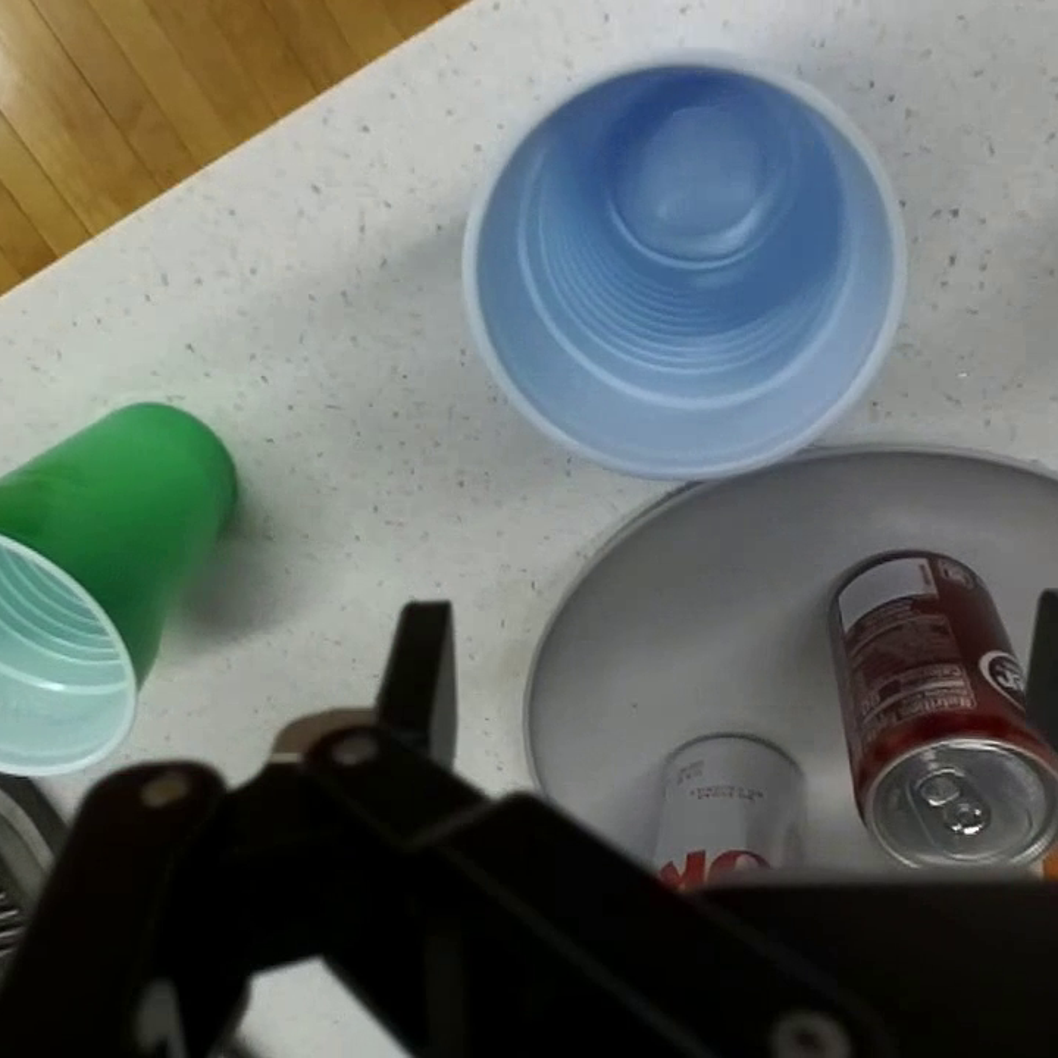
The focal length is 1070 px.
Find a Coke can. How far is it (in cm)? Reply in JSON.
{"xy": [731, 810], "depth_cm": 39.1}
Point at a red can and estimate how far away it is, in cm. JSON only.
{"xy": [922, 678], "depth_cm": 31.3}
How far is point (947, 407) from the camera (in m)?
0.352
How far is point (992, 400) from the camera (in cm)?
34.9
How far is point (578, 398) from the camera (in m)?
0.259
